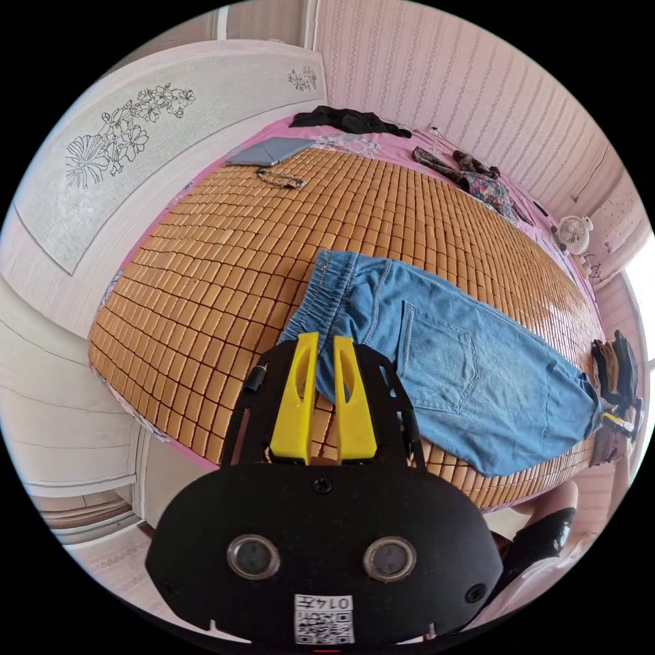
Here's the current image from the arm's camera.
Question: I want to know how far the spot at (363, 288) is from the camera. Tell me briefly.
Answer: Depth: 24.3 centimeters.

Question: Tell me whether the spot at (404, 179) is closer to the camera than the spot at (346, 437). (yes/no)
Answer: no

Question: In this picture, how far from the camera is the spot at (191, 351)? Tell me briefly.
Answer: Looks like 21.5 centimeters.

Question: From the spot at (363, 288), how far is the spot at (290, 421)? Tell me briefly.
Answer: About 20.6 centimeters, straight-line.

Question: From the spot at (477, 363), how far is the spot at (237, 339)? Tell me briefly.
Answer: Just about 32.9 centimeters.

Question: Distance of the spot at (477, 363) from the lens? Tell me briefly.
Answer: The depth is 22.6 centimeters.

